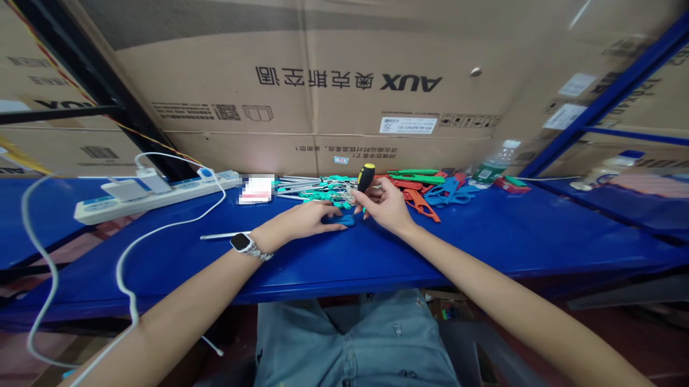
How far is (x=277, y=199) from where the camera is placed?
428mm

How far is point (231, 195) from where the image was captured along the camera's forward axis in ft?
1.400

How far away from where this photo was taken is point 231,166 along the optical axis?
0.499 metres

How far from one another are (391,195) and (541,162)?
0.669m

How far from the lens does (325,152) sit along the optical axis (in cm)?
48.9

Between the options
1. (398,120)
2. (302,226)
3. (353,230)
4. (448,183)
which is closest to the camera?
(302,226)

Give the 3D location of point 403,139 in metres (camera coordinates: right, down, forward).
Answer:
(0.147, -0.195, 0.474)

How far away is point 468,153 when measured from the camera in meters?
0.536

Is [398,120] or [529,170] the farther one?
[529,170]

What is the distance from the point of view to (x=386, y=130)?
17.65 inches

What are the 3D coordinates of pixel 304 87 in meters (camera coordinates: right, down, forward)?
(-0.097, -0.296, 0.365)

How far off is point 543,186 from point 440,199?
51.6 cm

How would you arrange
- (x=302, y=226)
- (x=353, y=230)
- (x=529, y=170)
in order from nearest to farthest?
(x=302, y=226) → (x=353, y=230) → (x=529, y=170)

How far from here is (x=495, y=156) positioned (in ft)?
1.617

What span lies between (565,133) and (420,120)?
1.562ft

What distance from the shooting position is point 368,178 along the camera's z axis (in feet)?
0.936

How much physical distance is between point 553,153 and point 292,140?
2.681ft

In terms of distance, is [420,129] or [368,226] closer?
[368,226]

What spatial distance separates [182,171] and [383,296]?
721 millimetres

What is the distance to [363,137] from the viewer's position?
46.1 centimetres

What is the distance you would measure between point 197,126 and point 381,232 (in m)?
0.529

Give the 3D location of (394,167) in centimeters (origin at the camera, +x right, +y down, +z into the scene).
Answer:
(14.2, -11.0, 55.3)
